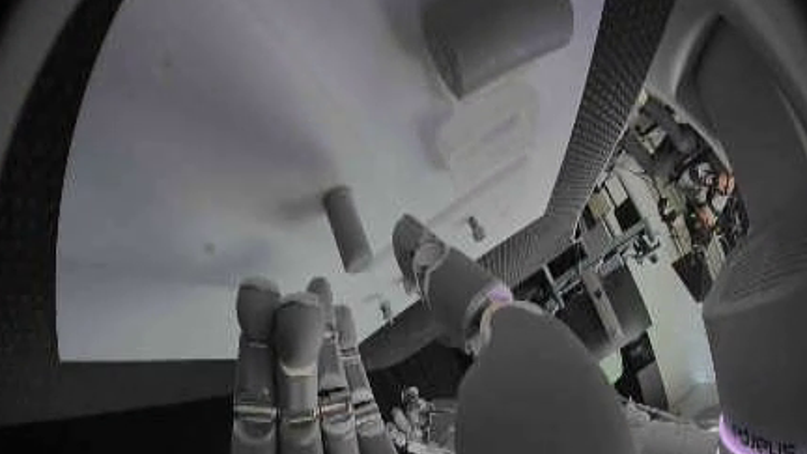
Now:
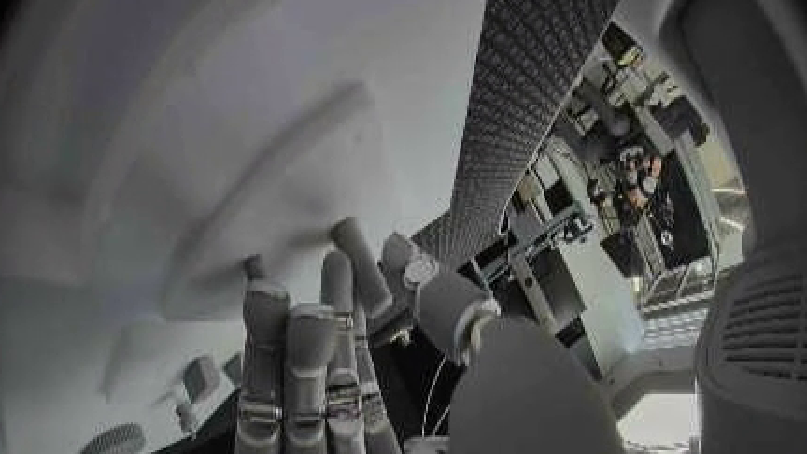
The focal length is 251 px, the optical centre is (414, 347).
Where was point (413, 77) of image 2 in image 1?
[543, 151]
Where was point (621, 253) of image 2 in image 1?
[692, 275]
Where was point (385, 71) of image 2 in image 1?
[535, 150]
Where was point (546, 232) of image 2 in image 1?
[616, 247]
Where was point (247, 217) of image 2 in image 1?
[476, 197]
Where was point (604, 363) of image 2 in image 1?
[672, 390]
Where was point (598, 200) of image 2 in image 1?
[669, 219]
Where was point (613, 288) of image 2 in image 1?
[684, 312]
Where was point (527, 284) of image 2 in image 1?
[596, 297]
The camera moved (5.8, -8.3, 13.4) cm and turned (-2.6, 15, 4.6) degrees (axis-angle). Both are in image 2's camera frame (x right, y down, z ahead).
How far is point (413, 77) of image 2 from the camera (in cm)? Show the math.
Same point in image 1: (543, 151)
Lens distortion: too large to triangulate
Estimated depth ≈ 7.7 cm
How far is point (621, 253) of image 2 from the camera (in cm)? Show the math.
Same point in image 1: (692, 275)
Lens distortion: too large to triangulate
Estimated depth ≈ 217.7 cm
